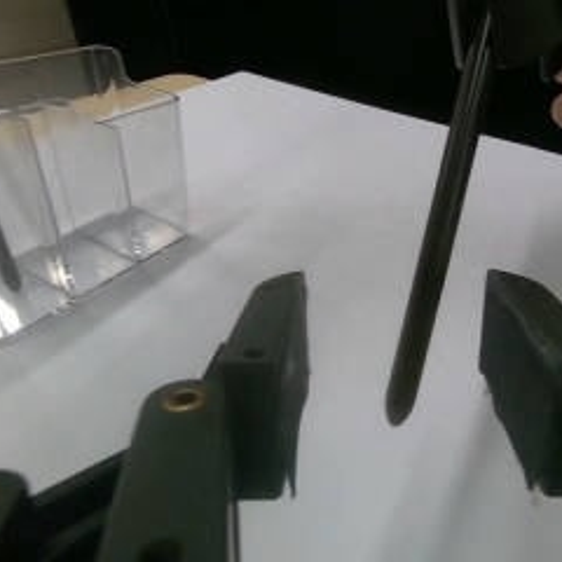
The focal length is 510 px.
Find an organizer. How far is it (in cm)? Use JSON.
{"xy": [62, 134], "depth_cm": 21.5}
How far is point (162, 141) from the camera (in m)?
0.266
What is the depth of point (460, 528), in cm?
18.4
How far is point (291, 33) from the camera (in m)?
1.119
